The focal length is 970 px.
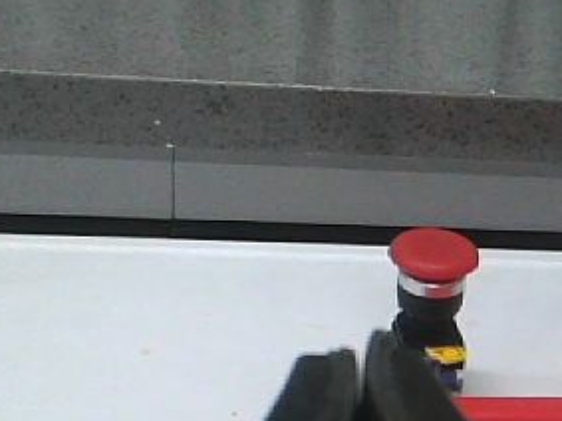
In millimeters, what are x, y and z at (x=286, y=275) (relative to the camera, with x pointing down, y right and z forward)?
(36, 3, 543)

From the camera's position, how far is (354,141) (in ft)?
1.799

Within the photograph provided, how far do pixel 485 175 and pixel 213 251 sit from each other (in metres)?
0.165

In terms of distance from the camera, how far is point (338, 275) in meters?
0.545

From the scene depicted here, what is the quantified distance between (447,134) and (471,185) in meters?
0.043

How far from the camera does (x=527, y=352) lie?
1.583 ft

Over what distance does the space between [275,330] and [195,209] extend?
0.118 m

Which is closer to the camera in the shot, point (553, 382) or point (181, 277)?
point (553, 382)

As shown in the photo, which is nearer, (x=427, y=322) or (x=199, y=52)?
(x=427, y=322)

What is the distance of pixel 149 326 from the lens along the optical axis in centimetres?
49.2

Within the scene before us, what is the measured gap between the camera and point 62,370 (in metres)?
0.458

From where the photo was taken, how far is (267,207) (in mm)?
580

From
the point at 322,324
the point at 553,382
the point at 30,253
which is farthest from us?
the point at 30,253

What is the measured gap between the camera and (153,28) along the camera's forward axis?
620mm

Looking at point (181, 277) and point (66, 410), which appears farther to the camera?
point (181, 277)

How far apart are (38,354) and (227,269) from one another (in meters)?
0.118

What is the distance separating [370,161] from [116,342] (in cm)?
17.9

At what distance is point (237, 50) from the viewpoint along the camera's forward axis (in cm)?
58.5

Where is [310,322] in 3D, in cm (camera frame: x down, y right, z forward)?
(5.8, 1.5, 50.1)

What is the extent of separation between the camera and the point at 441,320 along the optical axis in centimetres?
41.5

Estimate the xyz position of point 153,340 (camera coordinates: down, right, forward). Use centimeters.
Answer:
(6.3, -6.1, 48.2)

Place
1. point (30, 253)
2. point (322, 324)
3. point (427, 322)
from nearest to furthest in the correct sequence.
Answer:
point (427, 322), point (322, 324), point (30, 253)

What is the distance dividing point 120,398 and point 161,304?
0.080 meters
